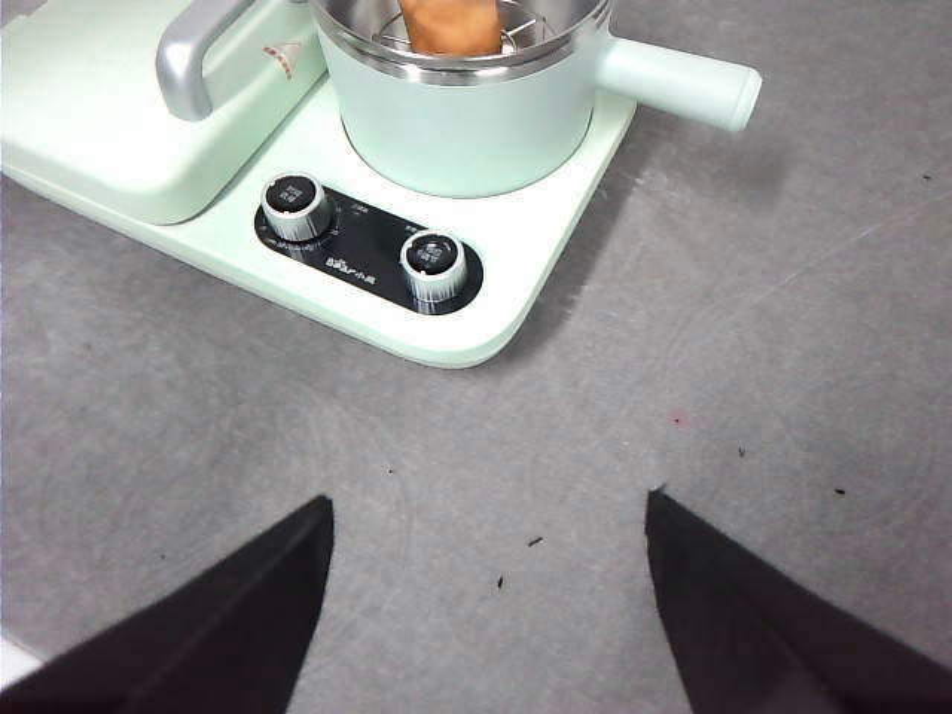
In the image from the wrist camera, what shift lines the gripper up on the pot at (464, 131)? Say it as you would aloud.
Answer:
one centimetre to the left; five centimetres up
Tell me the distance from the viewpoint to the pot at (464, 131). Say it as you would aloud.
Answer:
thirty-four centimetres
